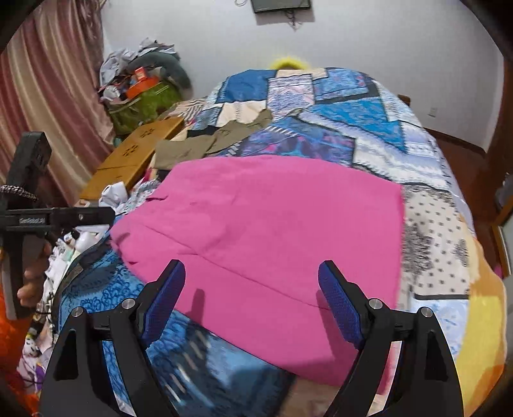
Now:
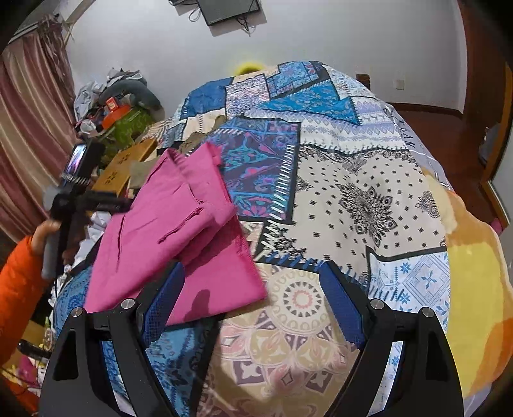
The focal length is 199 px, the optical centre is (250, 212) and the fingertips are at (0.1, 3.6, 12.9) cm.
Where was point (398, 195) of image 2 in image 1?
[437, 238]
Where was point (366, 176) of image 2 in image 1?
[412, 211]
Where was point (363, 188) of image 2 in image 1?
[407, 222]
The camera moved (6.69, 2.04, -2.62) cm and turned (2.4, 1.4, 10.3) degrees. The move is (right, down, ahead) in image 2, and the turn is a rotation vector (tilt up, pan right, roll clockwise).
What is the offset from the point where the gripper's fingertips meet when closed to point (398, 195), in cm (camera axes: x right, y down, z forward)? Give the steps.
Same point in image 1: (437, 238)
Lens distortion: too large to triangulate
Depth: about 22.3 cm
Right of the camera: about 20.8 cm
Down from the camera: about -2.4 cm
Offset = (right, down, depth) - fingertips = (20.8, -2.4, 22.3) - (0.1, 3.6, 12.9) = (20.7, -6.0, 9.4) cm
Would closing now pinch that exact spot? no
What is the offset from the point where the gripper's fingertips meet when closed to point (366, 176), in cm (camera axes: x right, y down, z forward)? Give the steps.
Same point in image 1: (412, 211)
Lens distortion: too large to triangulate
Depth: about 27.6 cm
Right of the camera: about 18.6 cm
Down from the camera: about -5.8 cm
Offset = (right, down, depth) - fingertips = (18.6, -5.8, 27.6) - (0.1, 3.6, 12.9) = (18.5, -9.4, 14.7) cm
Would closing now pinch that exact spot? no
